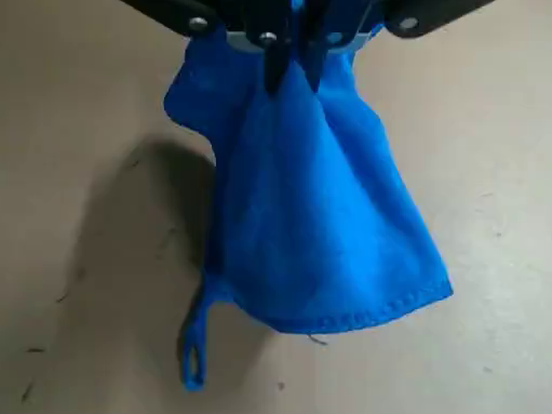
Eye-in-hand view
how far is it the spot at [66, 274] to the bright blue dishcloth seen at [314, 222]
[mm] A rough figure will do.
Approximately 153mm
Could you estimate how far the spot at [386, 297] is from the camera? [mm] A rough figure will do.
Approximately 135mm
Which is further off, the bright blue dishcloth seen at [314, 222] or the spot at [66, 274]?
The spot at [66, 274]
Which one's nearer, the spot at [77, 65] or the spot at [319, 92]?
The spot at [319, 92]
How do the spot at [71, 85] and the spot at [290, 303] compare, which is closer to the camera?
The spot at [290, 303]
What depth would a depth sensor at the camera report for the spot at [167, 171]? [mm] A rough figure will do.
Approximately 261mm
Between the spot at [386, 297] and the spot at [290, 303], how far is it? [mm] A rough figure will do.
Approximately 32mm
